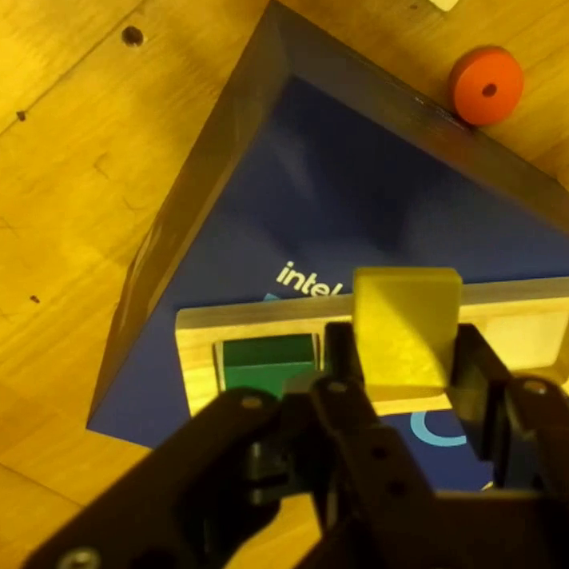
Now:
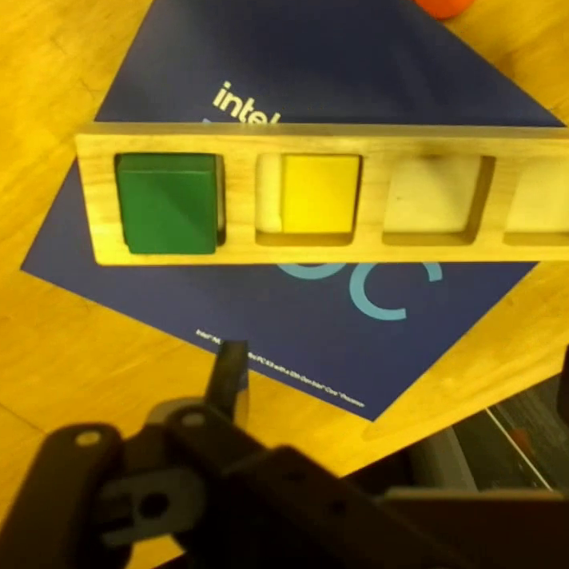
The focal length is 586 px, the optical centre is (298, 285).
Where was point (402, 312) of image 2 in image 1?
[463, 438]
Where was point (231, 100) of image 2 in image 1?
[294, 276]
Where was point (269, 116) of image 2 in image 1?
[331, 286]
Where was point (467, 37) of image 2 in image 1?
[506, 138]
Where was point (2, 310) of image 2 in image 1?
[51, 407]
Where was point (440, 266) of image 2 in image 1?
hidden
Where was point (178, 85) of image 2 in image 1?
[241, 266]
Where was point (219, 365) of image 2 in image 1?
on the gripper
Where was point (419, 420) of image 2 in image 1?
hidden
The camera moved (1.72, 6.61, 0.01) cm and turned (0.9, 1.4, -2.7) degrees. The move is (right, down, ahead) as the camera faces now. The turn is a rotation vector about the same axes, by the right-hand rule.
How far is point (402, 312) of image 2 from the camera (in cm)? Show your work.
Same point in image 1: (463, 438)
Lens distortion: small
Without the rotation = (463, 438) rotated by (-0.9, -1.4, 2.7) degrees = (441, 454)
Parallax in y = 454 − 312 = 142 px
Pixels from centre = 454 − 285 = 169 px
Depth = (focal length × move down − pixels from centre × move ahead) ÷ parallax = (586 × 6.61 − 169 × 0.01) ÷ 142 = (3873.46 − 1.69) ÷ 142 = 3871.77 ÷ 142 = 27.3 cm
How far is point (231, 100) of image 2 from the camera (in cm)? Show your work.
Same point in image 1: (294, 276)
Lens distortion: small
Without the rotation = (294, 276) rotated by (-0.9, -1.4, 2.7) degrees = (280, 285)
Parallax in y = 285 − 100 = 185 px
Pixels from centre = 285 − 285 = 0 px
Depth = (focal length × move down − pixels from centre × move ahead) ÷ parallax = (586 × 6.61 − 0 × 0.01) ÷ 185 = (3873.46 − 0) ÷ 185 = 3873.46 ÷ 185 = 20.9 cm
